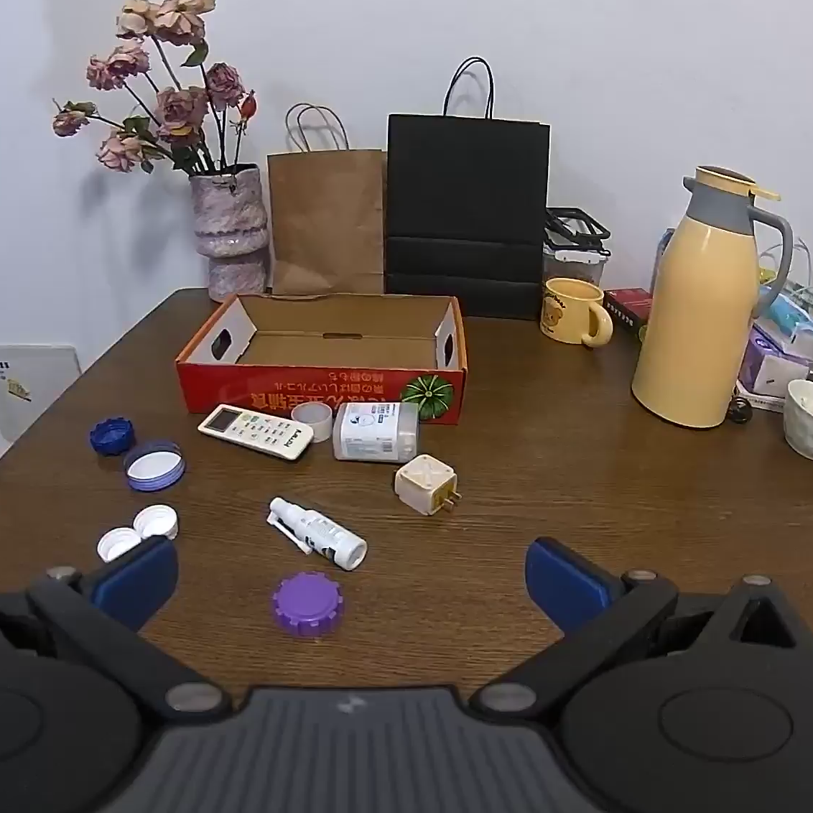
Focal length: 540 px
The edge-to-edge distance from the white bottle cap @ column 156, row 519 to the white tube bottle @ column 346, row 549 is 8.6 cm.
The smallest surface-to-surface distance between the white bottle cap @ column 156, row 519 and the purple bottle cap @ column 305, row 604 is 12.1 cm.
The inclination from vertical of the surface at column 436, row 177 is 4°.
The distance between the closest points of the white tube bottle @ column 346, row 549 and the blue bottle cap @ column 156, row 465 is 11.7 cm.
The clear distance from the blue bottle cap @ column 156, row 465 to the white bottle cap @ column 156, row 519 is 4.5 cm.
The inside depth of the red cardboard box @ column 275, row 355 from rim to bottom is 6.9 cm.
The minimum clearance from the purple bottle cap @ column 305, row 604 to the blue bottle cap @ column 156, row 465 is 18.6 cm.
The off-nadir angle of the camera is 57°.
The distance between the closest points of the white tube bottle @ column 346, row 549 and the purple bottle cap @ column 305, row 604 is 2.0 cm.
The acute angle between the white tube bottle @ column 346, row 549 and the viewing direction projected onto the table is 58°.
